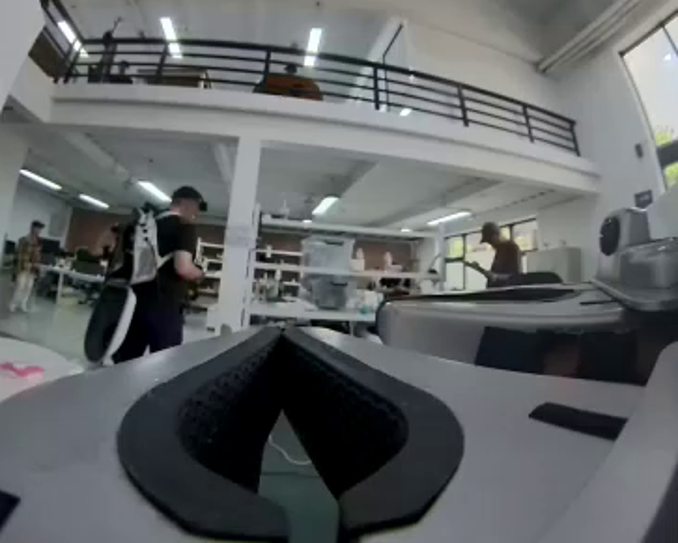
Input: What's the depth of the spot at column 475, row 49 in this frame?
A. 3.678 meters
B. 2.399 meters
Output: A
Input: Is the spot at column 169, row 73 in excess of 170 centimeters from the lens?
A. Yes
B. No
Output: A
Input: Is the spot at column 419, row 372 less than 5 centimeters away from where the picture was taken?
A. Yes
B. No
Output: B
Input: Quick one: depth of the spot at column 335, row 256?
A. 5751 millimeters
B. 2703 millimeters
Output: B
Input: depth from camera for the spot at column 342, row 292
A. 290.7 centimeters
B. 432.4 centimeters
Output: A
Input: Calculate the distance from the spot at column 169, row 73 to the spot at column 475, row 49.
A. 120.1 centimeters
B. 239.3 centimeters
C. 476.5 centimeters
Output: C
